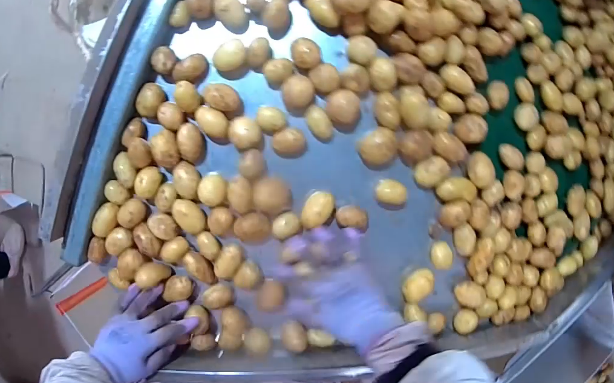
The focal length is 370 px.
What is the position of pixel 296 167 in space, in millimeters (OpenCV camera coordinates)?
(-15, -35, 540)

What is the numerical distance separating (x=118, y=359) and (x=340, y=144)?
17.17 inches

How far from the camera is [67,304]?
0.624 m

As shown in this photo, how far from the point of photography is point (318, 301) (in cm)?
50.3

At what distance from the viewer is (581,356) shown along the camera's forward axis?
2.542 ft

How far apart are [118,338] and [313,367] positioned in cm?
28.0

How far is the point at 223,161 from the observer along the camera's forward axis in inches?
20.55

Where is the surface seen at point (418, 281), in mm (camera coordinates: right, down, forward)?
(169, 133, 529)

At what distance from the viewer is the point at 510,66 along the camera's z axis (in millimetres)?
512

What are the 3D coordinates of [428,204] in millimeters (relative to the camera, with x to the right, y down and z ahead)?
(183, 19, 541)

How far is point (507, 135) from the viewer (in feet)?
1.752

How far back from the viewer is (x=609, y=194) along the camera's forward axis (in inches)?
21.22

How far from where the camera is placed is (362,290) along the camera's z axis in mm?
489

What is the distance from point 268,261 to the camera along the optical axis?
0.544m
